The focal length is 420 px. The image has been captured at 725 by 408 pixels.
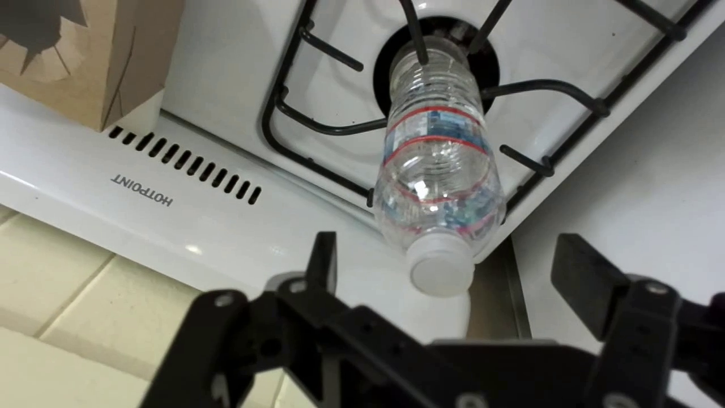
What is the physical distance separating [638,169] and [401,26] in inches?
9.04

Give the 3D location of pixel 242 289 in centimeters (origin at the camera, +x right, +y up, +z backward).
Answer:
(-9.7, -6.6, -32.9)

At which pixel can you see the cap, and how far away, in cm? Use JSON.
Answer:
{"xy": [442, 277], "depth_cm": 17.1}

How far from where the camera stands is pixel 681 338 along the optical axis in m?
0.11

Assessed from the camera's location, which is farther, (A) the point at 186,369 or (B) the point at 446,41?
(B) the point at 446,41

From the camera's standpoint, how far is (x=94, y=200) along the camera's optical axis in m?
0.31

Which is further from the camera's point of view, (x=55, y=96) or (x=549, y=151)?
(x=549, y=151)

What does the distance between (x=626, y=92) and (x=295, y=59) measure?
0.25 m

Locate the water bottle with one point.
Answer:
[439,147]

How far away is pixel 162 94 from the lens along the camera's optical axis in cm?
31.8

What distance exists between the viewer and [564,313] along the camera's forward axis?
0.37m

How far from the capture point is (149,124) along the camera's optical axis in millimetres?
325

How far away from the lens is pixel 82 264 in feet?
1.07

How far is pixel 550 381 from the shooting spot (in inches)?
3.32

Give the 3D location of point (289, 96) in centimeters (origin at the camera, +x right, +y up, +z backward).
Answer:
(-6.6, 9.4, -35.7)

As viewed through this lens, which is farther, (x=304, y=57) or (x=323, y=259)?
(x=304, y=57)

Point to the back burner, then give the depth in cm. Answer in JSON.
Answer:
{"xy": [383, 79], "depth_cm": 34.2}

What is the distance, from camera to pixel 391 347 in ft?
0.28

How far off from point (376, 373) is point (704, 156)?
33.6cm

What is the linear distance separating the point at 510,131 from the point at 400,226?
201 mm

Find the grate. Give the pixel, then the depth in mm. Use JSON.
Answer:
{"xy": [338, 130], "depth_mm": 320}
